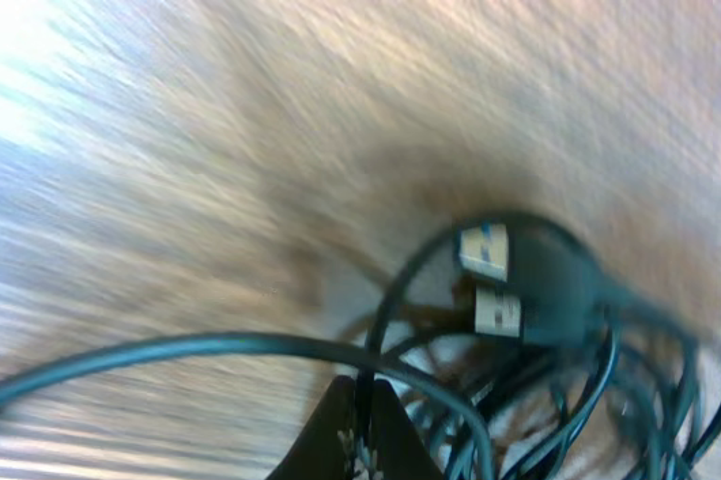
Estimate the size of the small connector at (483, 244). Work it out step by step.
Real size ≈ 1.4 cm
Opposite edges: (483, 225), (483, 275)
Size in the image = 275 - 225 = 50 px
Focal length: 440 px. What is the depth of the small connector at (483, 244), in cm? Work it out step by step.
Depth = focal length · real size / size in the image = 440 · 1.4 / 50 = 12.3 cm
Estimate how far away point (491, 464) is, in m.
0.139
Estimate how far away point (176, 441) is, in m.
0.104
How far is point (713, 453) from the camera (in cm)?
20.1
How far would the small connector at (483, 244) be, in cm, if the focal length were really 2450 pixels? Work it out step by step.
Depth = focal length · real size / size in the image = 2450 · 1.4 / 50 = 68.6 cm
